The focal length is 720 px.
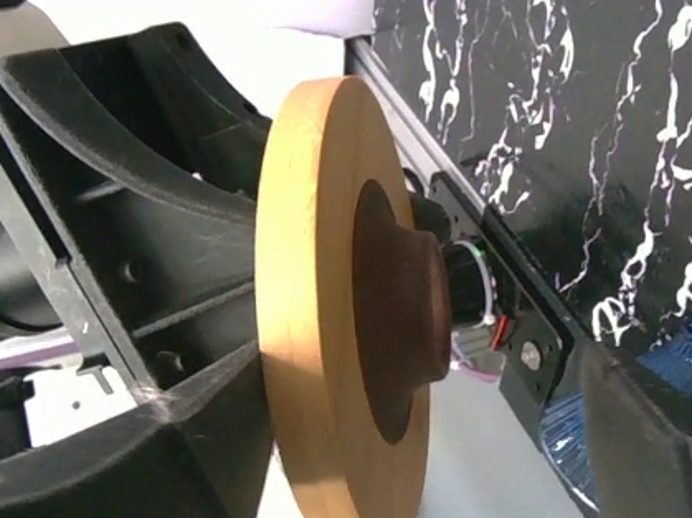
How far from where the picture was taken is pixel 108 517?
7.9 cm

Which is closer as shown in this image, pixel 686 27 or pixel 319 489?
pixel 319 489

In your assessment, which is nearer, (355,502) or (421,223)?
(355,502)

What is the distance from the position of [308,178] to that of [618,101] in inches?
10.30

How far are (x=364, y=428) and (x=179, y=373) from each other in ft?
0.267

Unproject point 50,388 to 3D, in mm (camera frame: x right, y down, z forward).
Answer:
(-190, 85, 503)

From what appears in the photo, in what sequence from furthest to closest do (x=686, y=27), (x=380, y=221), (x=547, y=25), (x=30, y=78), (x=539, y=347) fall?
(x=539, y=347)
(x=547, y=25)
(x=686, y=27)
(x=30, y=78)
(x=380, y=221)

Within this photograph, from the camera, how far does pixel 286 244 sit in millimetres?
134

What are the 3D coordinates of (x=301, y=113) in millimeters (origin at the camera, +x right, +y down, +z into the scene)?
(-9, -30, 151)

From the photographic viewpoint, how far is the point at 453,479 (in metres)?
0.692

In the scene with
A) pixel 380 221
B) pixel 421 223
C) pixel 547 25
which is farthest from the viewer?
pixel 547 25

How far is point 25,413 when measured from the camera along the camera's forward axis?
507 millimetres

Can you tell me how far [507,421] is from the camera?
0.548 m

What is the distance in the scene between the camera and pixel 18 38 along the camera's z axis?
0.229 m

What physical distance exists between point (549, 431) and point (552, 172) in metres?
0.164

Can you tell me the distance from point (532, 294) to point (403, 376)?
0.322 m

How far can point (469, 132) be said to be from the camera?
512 millimetres

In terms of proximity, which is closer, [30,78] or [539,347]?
[30,78]

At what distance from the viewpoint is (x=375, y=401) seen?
0.153m

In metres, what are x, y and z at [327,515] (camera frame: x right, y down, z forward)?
(-0.003, 0.051, 0.143)

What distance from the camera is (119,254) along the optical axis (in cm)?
20.6

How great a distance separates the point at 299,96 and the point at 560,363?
0.342 metres

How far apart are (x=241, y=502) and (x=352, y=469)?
0.025 metres
